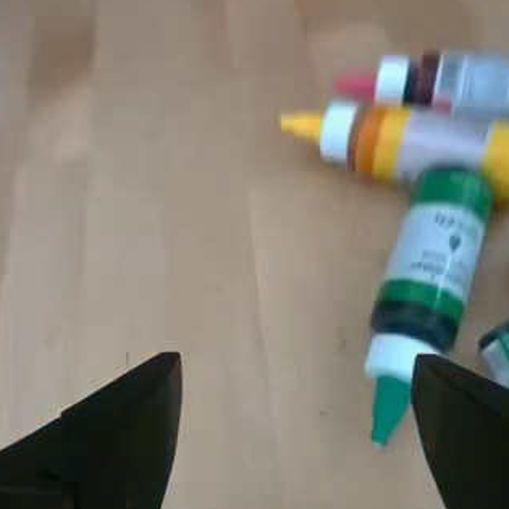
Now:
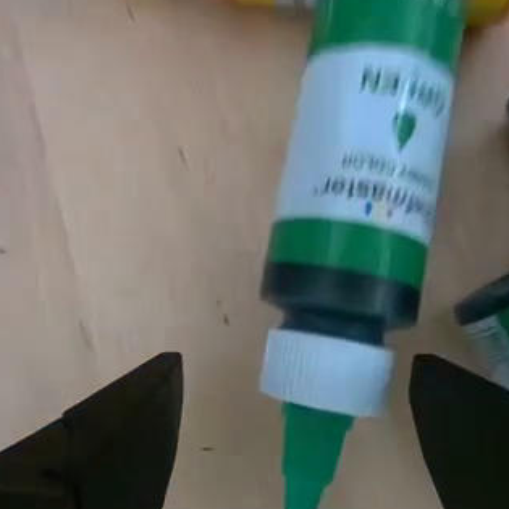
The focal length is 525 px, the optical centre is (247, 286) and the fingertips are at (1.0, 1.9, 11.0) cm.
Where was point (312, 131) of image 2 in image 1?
[407, 236]
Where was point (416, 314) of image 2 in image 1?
[454, 340]
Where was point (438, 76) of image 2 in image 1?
[476, 222]
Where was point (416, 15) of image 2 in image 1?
[466, 193]
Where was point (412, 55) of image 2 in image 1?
[463, 210]
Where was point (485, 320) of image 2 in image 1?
[492, 344]
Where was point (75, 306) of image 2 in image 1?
[256, 325]
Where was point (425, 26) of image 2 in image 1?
[471, 198]
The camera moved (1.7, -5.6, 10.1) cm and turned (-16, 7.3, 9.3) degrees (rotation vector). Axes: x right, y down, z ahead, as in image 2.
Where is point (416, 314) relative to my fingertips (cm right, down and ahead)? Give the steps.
Same point in image 1: (454, 340)
Lens distortion: small
Without the rotation = (454, 340) rotated by (16, -7.3, -9.3) degrees = (377, 165)
Parallax in y = 165 - 314 = -149 px
Pixels from centre = 165 - 286 = -121 px
Depth = (focal length × move down - pixels from centre × move ahead) / parallax = (525 × (-5.6) - (-121) × 10.1) / (-149) = (-2940 - (-1222.1)) / (-149) = -1717.9 / (-149) = 11.5 cm
Right of the camera = (x - centre x) × depth / focal length = (416 - 247) × 11.5 / 525 = 3.7 cm
Down from the camera = (y - centre y) × depth / focal length = (314 - 286) × 11.5 / 525 = 0.6 cm
From the fingertips = (right, down, depth) - fingertips = (3.7, 0.6, 11.5) - (1.0, 1.9, 11.0) = (2.7, -1.3, 0.5) cm
Would closing now pinch that exact spot? maybe
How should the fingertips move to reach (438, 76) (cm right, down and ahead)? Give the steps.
Same point in image 1: (476, 222)
Lens distortion: small
Without the rotation = (476, 222) rotated by (16, -7.3, -9.3) degrees = (390, 37)
Parallax in x = 390 - 438 = -48 px
Pixels from centre = 390 - 247 = 143 px
Depth = (focal length × move right - pixels from centre × move ahead) / parallax = (525 × 1.7 - 143 × 10.1) / (-48) = (892.5 - 1444.3) / (-48) = -551.8 / (-48) = 11.5 cm
Right of the camera = (x - centre x) × depth / focal length = (438 - 247) × 11.5 / 525 = 4.2 cm
Down from the camera = (y - centre y) × depth / focal length = (76 - 286) × 11.5 / 525 = -4.6 cm
From the fingertips = (right, down, depth) - fingertips = (4.2, -4.6, 11.5) - (1.0, 1.9, 11.0) = (3.2, -6.5, 0.5) cm
Would closing now pinch that exact spot? no
